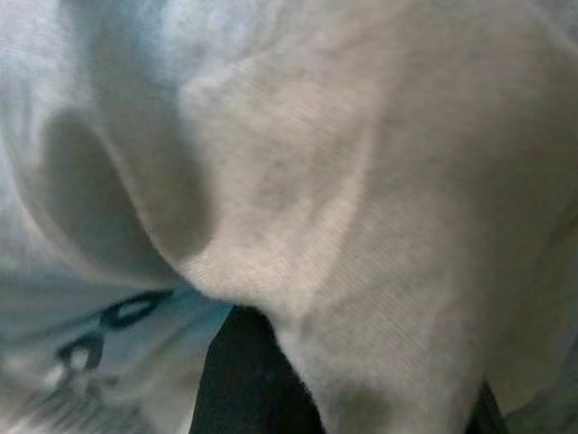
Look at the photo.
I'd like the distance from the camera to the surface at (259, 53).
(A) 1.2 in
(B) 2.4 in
(B) 2.4 in
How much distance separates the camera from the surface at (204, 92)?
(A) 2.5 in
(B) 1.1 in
(A) 2.5 in
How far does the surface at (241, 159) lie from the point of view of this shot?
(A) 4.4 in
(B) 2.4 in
(B) 2.4 in
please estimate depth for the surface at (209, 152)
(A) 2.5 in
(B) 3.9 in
(A) 2.5 in
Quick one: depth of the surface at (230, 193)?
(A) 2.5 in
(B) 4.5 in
(A) 2.5 in
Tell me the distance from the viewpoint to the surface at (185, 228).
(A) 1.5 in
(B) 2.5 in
(B) 2.5 in
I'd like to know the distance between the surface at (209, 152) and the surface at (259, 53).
0.6 in.
